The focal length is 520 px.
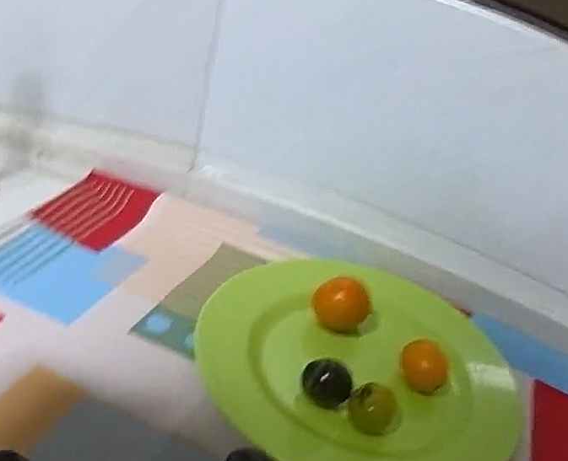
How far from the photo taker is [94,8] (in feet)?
1.48

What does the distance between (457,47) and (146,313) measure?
294mm

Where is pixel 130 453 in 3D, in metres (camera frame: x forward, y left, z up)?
(0.240, 0.080, -0.111)

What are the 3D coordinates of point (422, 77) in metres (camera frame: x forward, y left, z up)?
(0.375, -0.101, 0.121)

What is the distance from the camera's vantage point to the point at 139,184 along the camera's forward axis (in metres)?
0.48

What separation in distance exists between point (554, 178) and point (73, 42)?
449mm

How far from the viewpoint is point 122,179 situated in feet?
1.60

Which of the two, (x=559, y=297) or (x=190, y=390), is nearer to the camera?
(x=190, y=390)

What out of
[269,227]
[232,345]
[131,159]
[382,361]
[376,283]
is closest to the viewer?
[232,345]

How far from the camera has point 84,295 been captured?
1.148 ft

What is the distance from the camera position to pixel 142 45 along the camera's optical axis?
17.74 inches

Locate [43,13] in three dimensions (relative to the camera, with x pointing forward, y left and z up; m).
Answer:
(0.473, 0.241, 0.246)

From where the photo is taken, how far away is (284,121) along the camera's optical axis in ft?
1.42

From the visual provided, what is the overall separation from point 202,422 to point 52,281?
0.560ft

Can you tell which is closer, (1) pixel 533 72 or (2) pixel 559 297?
(1) pixel 533 72

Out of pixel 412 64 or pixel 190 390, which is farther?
pixel 412 64

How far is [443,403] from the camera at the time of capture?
12.33 inches

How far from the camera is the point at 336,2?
37.8cm

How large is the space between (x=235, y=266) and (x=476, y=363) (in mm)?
199

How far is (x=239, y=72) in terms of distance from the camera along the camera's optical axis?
0.43 metres

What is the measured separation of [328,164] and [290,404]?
0.21m

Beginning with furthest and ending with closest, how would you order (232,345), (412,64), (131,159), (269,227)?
(131,159) → (269,227) → (412,64) → (232,345)

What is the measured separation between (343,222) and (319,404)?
18.6 cm
